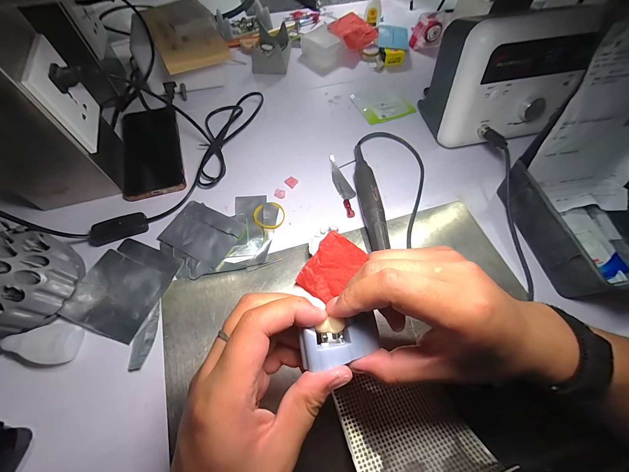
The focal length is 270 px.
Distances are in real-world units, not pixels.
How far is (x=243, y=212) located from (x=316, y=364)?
0.235m

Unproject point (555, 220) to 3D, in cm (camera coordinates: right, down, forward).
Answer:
(26.1, -1.7, 28.9)

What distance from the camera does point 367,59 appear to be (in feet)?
1.727

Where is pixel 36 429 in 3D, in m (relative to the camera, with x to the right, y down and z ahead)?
(-0.252, 0.175, 0.242)

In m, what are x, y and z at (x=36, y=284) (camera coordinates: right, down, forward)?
(-0.270, 0.047, 0.260)

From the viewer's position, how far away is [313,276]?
30.2 cm

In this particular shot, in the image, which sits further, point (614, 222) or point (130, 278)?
point (614, 222)

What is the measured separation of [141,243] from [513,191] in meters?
0.473

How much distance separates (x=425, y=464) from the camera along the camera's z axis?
0.670 feet

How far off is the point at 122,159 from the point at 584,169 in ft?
2.043

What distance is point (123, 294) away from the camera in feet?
0.970

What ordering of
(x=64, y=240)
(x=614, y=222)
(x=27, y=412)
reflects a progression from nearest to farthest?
(x=27, y=412) → (x=64, y=240) → (x=614, y=222)

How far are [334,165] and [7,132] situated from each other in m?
0.372

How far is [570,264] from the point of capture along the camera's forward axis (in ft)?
0.935

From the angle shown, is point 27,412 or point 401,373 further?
point 27,412

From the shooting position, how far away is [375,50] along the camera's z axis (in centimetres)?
52.3

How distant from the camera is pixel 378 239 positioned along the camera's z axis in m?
0.317

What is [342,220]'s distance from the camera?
35.4 cm

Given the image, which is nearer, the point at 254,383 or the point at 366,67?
the point at 254,383

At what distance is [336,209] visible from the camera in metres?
0.362

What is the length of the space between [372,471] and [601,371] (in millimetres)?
177

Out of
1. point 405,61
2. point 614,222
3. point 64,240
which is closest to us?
point 64,240

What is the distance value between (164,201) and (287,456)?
1.083ft
